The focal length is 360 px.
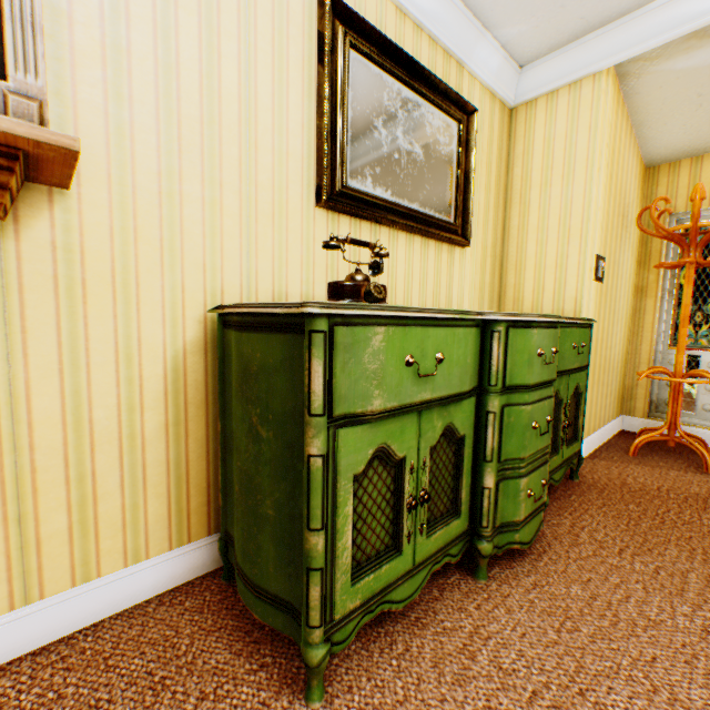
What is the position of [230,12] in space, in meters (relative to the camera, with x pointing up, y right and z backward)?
(1.42, -0.52, -1.47)

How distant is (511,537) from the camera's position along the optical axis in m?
1.64

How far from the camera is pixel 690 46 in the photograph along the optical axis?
2.49 meters

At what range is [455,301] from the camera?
9.07 ft

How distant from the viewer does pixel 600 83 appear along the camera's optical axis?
8.51ft

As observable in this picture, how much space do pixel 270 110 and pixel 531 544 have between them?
251cm

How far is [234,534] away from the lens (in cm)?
142

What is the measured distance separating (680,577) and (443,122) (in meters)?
2.89

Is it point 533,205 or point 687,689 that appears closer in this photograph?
point 687,689

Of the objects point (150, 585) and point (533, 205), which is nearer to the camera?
point (150, 585)

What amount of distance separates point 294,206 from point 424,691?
1.97 metres

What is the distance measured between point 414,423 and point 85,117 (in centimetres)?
153

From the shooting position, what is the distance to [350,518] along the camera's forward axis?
1.07 m

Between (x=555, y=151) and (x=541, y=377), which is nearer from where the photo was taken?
(x=541, y=377)

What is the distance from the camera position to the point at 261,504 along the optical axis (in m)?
1.17

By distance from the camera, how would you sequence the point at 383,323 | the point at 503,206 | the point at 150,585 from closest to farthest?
the point at 383,323, the point at 150,585, the point at 503,206

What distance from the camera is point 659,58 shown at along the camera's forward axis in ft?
8.56

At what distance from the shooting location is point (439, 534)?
142cm

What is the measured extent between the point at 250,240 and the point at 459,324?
1003 mm

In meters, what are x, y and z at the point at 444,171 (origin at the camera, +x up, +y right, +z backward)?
(1.29, 0.63, -2.50)

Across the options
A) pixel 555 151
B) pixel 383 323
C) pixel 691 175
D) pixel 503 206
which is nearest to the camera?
pixel 383 323

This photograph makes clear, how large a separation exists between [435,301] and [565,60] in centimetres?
208

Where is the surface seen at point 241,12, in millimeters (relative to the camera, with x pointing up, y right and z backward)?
(1449, -481, -1503)
